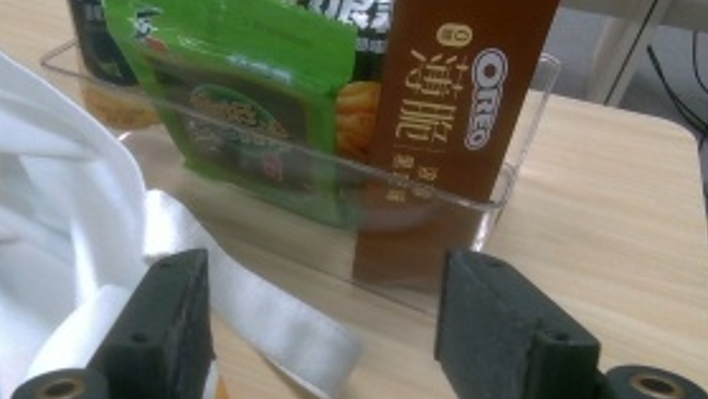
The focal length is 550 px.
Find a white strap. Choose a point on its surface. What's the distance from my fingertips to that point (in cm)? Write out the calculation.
Where the fingertips would meet: pixel (320, 287), depth ≈ 11.2 cm
White strap: pixel (310, 349), depth ≈ 19.2 cm
Ahead = object depth - fingertip depth = 19.2 - 11.2 = 8.0 cm
Right of the fingertips ≈ 0.3 cm
Down from the fingertips ≈ 2.6 cm
Distance = √(ahead² + right² + down²) = √(8.0² + 0.3² + 2.6²) = 8.4 cm
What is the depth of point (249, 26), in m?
0.205
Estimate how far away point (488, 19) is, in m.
0.187
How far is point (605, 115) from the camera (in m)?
0.420
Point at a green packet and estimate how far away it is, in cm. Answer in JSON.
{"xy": [242, 59], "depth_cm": 21.4}
